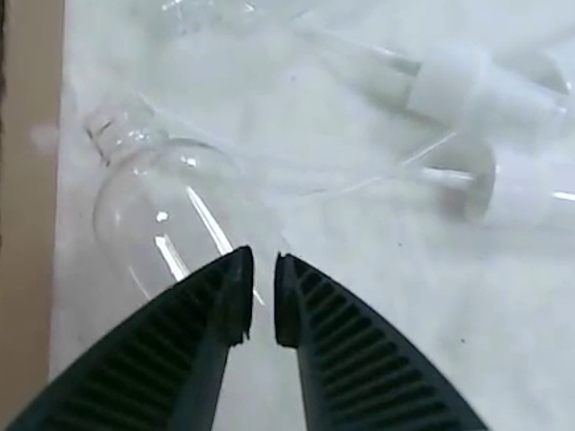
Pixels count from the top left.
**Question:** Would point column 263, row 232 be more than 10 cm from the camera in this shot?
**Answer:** Yes

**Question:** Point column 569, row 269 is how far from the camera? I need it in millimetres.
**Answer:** Estimated at 198 mm.

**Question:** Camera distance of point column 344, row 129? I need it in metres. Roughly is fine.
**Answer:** That's 0.20 m.

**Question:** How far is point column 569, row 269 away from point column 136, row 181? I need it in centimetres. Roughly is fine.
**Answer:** I'd say 14 cm.

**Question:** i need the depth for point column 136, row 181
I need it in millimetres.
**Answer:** The camera is 189 mm from point column 136, row 181.

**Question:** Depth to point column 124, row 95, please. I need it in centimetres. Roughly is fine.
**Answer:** The camera is 20 cm from point column 124, row 95.

